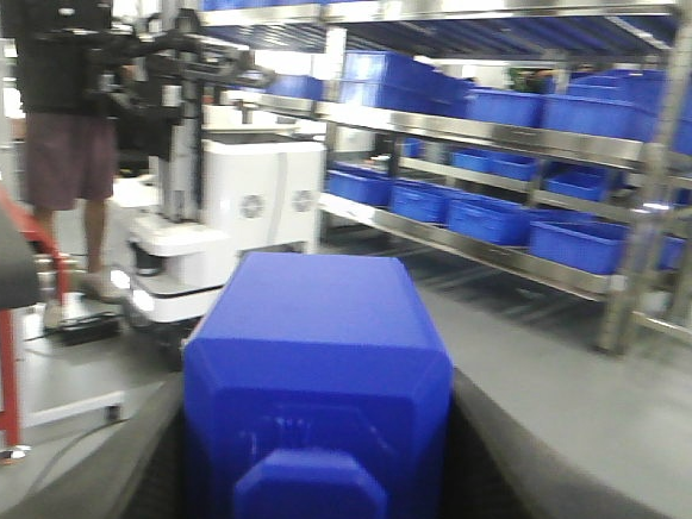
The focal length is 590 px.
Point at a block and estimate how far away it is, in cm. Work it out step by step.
Location: (317, 358)
Opposite edges: (185, 411), (448, 411)
Size in pixels = 448 − 185 = 263 px
True size ≈ 4.3 cm
Depth = focal length × true size / size in pixels = 590 × 4.3 / 263 = 9.6 cm
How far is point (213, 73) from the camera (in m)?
1.799
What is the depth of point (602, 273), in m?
2.452
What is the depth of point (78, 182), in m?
2.415
